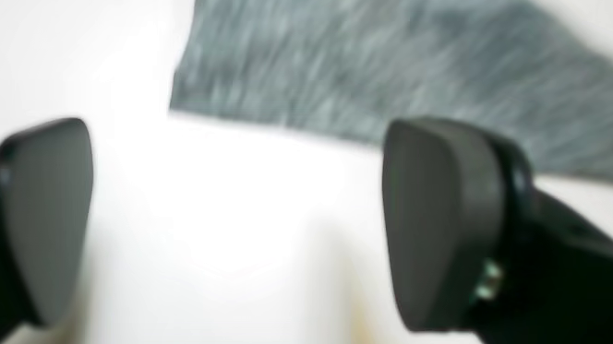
<question>What's the length of the vector from the spot at pixel (610,26) to the spot at pixel (289,174)?
A. 14.8 centimeters
B. 7.7 centimeters</question>
<answer>A. 14.8 centimeters</answer>
<question>What's the length of the vector from the spot at pixel (521,310) to the spot at pixel (154,123)?
A. 13.2 centimeters
B. 7.6 centimeters</question>
<answer>A. 13.2 centimeters</answer>
<question>What's the length of the vector from the spot at pixel (160,314) to the spot at pixel (18,201)?
A. 14.8 centimeters
B. 8.8 centimeters</question>
<answer>B. 8.8 centimeters</answer>
<question>does the camera sit more than 39 centimeters from the spot at pixel (154,123)
A. Yes
B. No</question>
<answer>B. No</answer>
<question>What's the depth to the spot at pixel (289,174)?
A. 31.3 centimeters
B. 17.5 centimeters
C. 56.0 centimeters
D. 9.7 centimeters</question>
<answer>B. 17.5 centimeters</answer>
<question>Which has the larger distance to the camera, the spot at pixel (18,201) or the spot at pixel (326,227)?
A. the spot at pixel (18,201)
B. the spot at pixel (326,227)</question>
<answer>B. the spot at pixel (326,227)</answer>
<question>Guess how far the spot at pixel (521,310) is from the lens.
A. 7.9 centimeters
B. 14.8 centimeters</question>
<answer>A. 7.9 centimeters</answer>
<question>Camera-wise, the spot at pixel (610,26) or the spot at pixel (160,314), which is closer?
A. the spot at pixel (160,314)
B. the spot at pixel (610,26)</question>
<answer>A. the spot at pixel (160,314)</answer>
